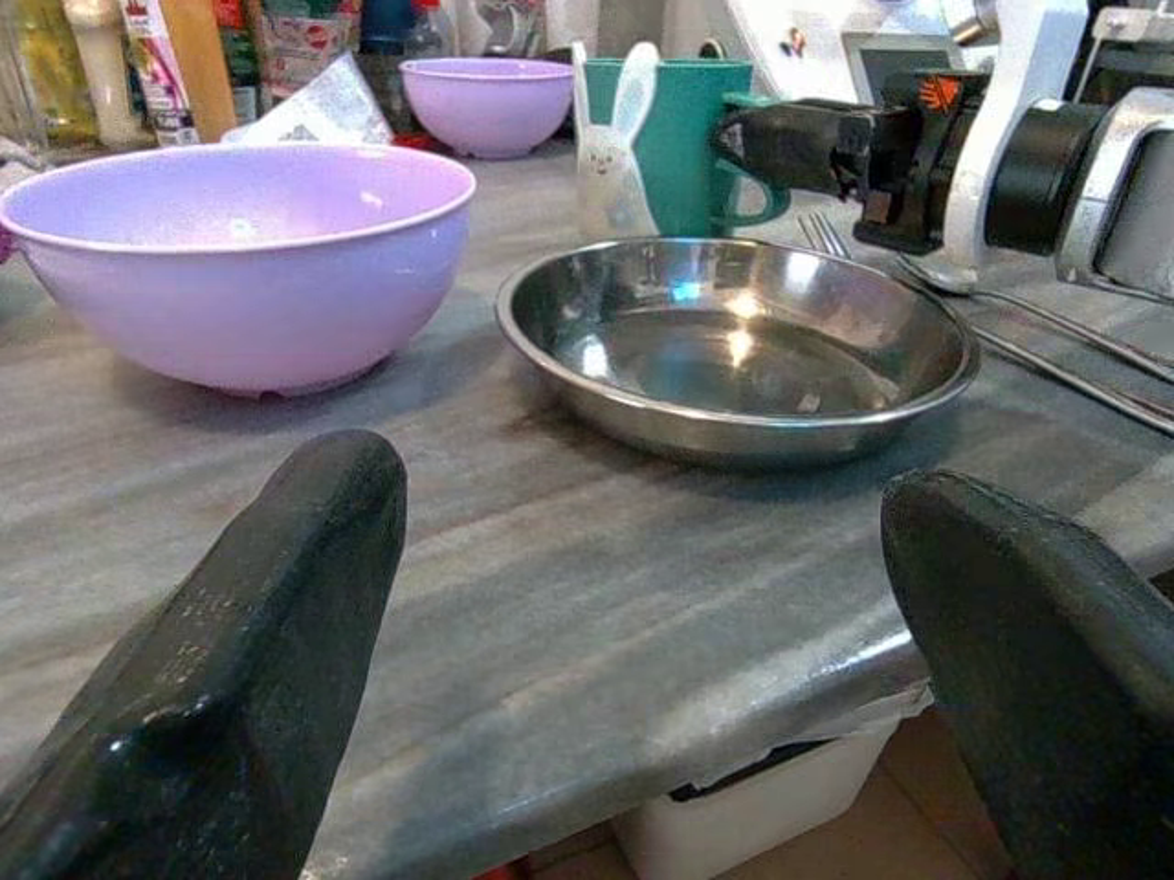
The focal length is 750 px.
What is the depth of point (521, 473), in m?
0.227
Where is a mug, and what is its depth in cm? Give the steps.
Pixel: (690, 187)
Edges: (678, 60), (726, 230)
Apparent size = sqrt((726 - 678)^2 + (230 - 60)^2) = 177 px
Real size ≈ 7.2 cm
Depth = focal length * real size / apparent size = 750 * 7.2 / 177 = 30.5 cm
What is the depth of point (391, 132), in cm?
58.1
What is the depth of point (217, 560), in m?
0.068
